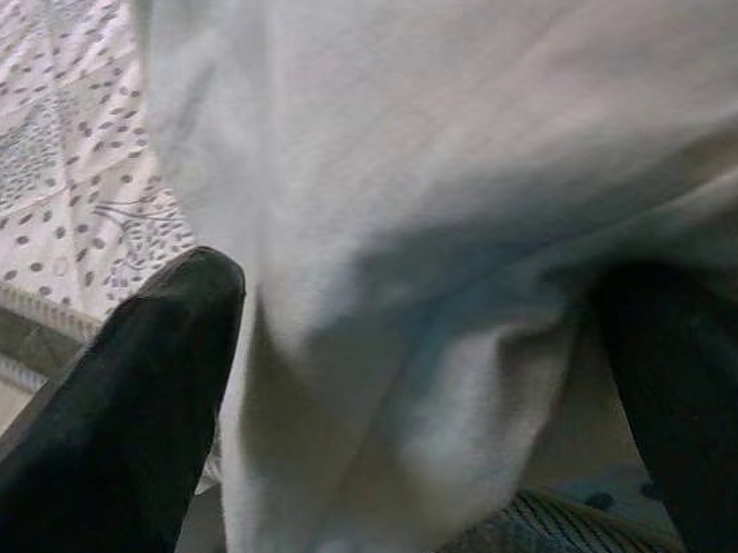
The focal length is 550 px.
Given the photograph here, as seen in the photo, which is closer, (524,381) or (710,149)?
(710,149)

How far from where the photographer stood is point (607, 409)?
102 mm

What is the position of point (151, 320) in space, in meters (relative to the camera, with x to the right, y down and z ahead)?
(-0.028, 0.006, 0.070)

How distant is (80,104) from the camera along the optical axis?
33.8cm

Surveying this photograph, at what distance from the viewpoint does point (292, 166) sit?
0.085 metres

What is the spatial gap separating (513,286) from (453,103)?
0.093ft

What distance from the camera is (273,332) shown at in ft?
0.308

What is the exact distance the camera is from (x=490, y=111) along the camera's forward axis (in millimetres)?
67

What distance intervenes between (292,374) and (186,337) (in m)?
0.026

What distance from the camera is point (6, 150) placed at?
337 millimetres

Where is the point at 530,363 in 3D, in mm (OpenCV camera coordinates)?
(26, 14, 89)

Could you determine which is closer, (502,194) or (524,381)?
(502,194)

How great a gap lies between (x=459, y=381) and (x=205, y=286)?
43 millimetres

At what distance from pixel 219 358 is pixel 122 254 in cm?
21.1

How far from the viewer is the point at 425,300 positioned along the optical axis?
0.083 m

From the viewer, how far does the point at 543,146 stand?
0.064 metres

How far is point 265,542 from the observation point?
106 millimetres

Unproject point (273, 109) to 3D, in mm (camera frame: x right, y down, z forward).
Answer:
(-16, -27, 89)

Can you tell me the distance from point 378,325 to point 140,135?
271mm

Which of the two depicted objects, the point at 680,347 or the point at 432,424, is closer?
the point at 680,347
